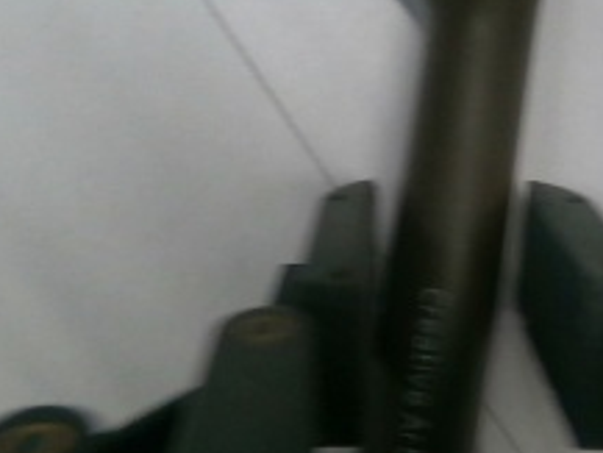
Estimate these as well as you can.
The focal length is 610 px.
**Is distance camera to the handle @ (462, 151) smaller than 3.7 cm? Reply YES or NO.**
NO

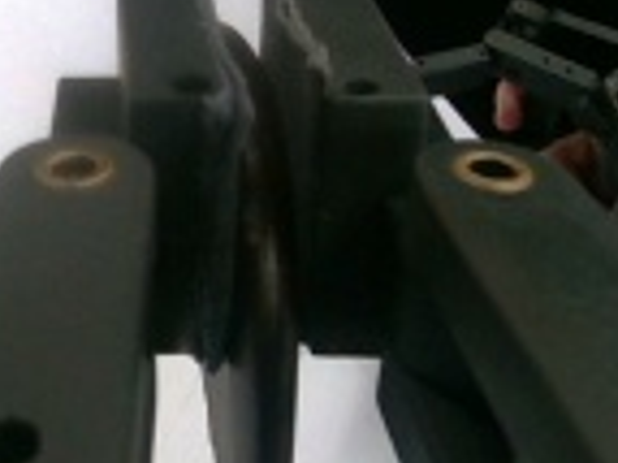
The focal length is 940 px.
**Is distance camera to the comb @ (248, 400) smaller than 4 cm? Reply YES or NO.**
NO

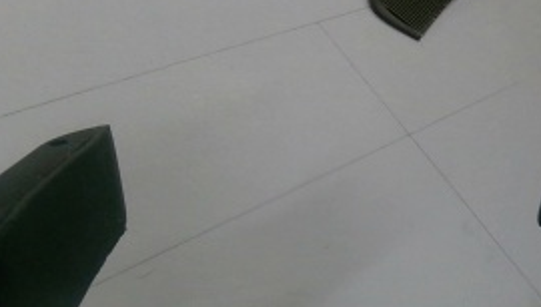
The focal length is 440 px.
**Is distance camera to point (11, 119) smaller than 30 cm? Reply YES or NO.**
YES

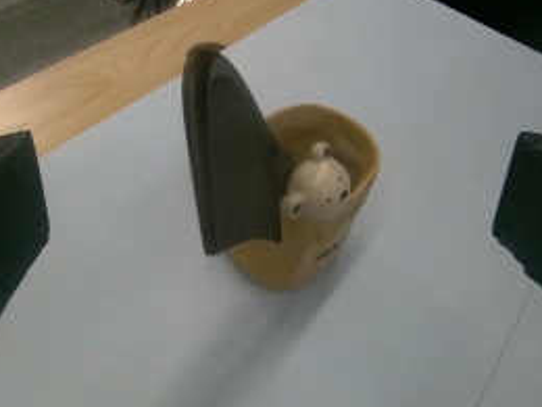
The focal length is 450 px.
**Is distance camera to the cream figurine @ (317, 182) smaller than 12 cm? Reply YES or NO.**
NO

